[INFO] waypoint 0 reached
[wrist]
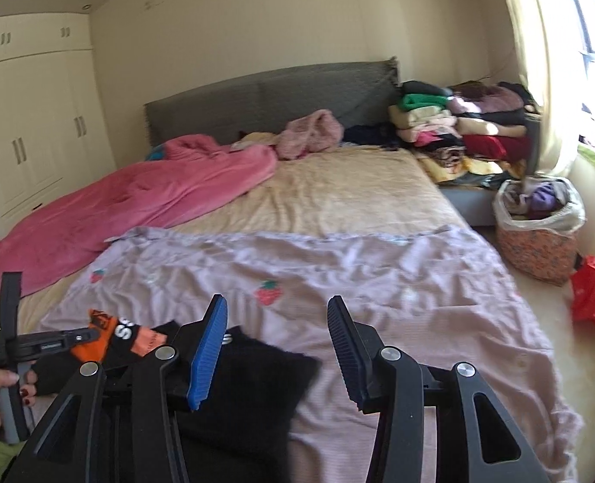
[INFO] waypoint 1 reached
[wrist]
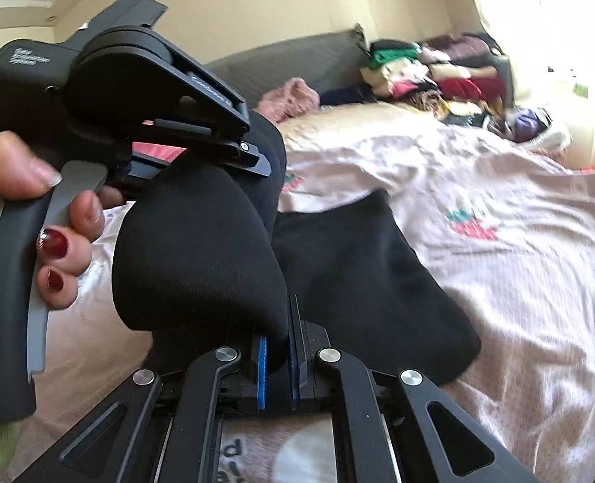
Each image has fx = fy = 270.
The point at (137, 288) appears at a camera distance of 8 centimeters.
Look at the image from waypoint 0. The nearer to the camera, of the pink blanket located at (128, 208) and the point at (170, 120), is the pink blanket located at (128, 208).
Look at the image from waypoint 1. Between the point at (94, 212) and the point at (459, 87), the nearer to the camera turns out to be the point at (94, 212).
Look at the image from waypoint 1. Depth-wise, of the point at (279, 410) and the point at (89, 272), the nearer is the point at (279, 410).
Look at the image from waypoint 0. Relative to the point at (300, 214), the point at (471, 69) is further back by 73 centimeters.
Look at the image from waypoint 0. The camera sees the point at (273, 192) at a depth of 107 centimeters.
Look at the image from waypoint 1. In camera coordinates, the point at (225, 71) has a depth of 171 centimeters.
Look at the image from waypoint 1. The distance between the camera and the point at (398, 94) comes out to 132 centimeters.
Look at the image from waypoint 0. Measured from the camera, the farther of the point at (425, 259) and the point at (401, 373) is the point at (425, 259).
